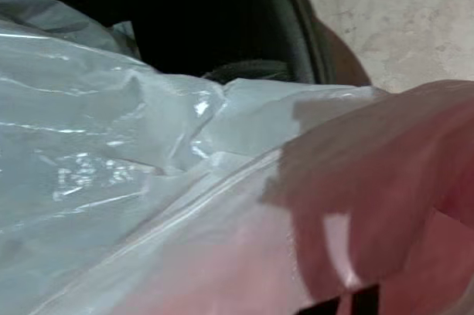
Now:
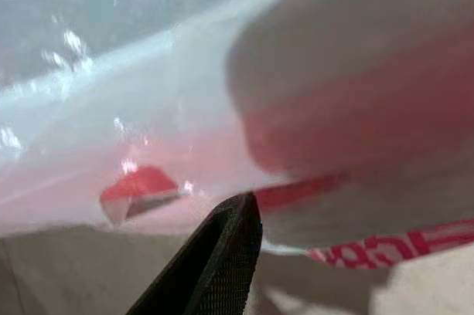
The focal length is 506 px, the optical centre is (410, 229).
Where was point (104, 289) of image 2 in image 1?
out of view
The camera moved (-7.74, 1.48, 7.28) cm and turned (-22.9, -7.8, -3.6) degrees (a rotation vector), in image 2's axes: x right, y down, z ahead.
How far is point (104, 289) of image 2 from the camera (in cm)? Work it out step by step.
Same point in image 1: out of view, so can't triangulate
Estimated depth ≈ 58.3 cm
